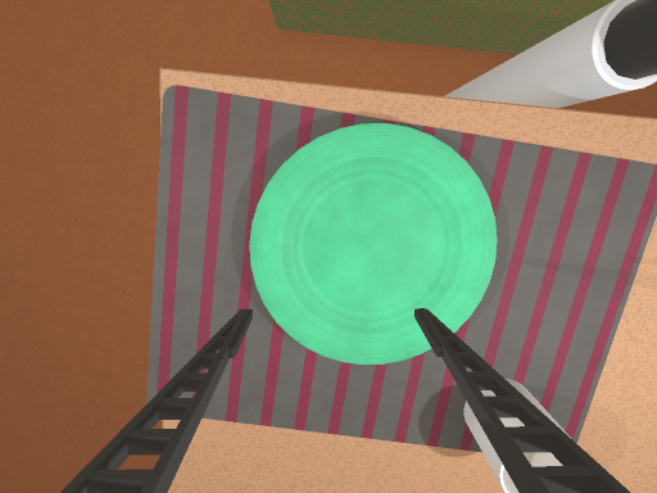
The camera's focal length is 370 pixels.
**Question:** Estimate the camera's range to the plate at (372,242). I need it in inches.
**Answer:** 16.2 inches.

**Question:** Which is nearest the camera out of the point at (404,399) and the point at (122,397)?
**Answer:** The point at (404,399).

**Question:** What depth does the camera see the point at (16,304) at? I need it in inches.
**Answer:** 55.4 inches.

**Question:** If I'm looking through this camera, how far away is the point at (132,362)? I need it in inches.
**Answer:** 57.8 inches.

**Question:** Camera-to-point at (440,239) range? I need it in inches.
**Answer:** 16.2 inches.

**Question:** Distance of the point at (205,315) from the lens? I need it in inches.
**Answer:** 17.0 inches.

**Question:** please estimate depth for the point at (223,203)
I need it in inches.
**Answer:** 15.9 inches.

